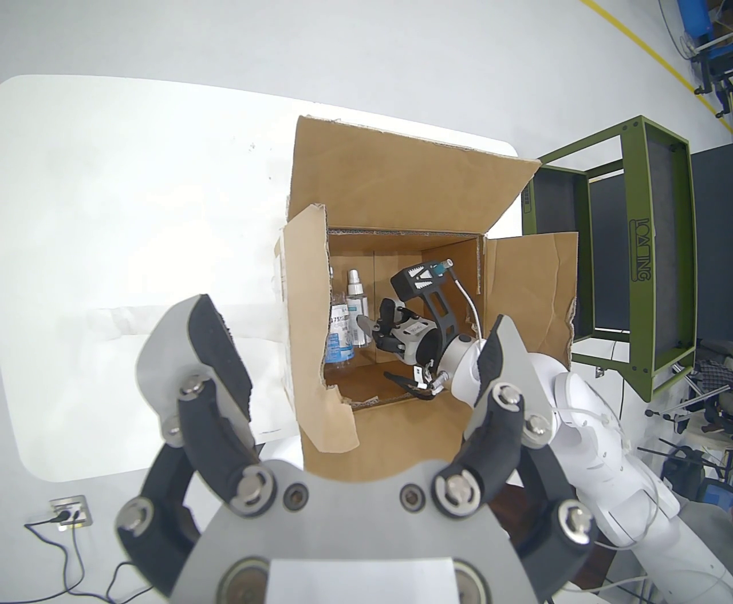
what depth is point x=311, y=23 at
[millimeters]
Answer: Around 1031mm
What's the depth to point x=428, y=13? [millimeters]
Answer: Around 1231mm
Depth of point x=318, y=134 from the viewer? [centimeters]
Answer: Around 23.2cm
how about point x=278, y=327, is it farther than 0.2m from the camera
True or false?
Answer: True
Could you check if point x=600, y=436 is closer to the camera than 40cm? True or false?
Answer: True
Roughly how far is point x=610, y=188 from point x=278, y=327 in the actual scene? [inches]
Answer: Around 62.6in
